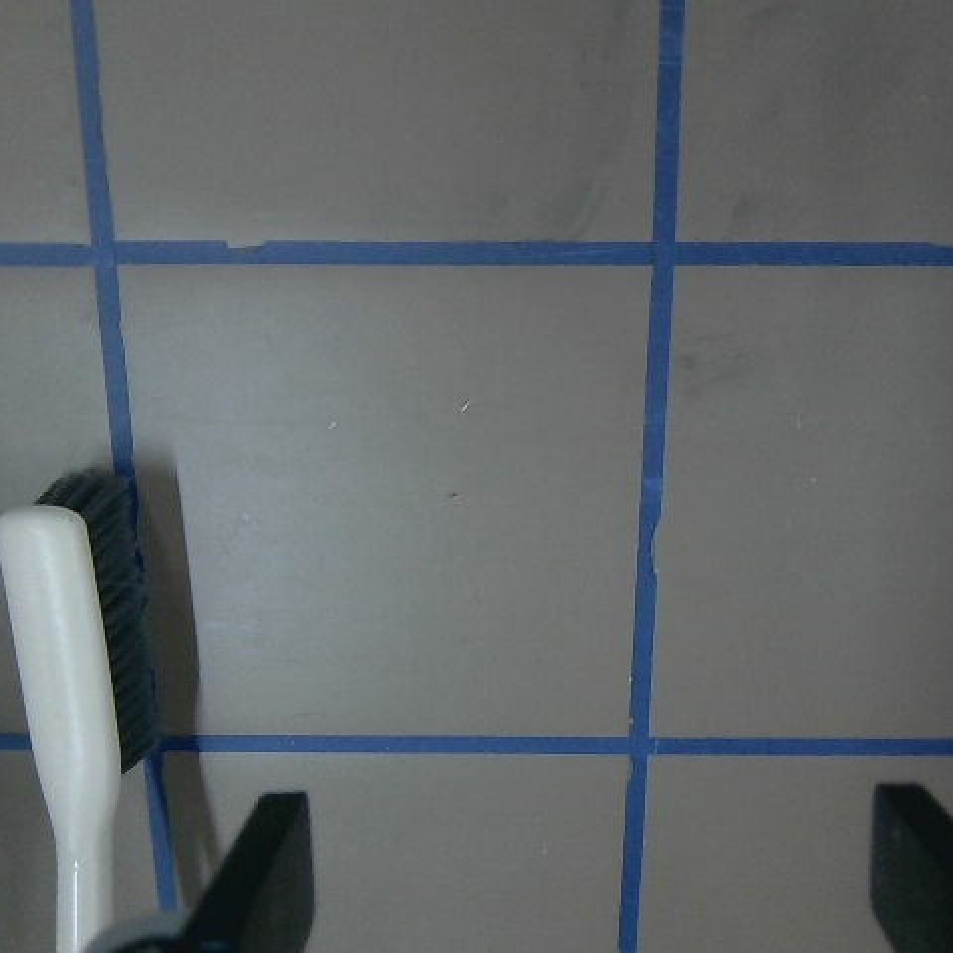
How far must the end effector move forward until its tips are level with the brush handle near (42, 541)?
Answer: about 215 mm
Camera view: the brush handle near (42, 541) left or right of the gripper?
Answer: left
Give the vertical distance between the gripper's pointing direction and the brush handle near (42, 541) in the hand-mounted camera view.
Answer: up by 10 mm
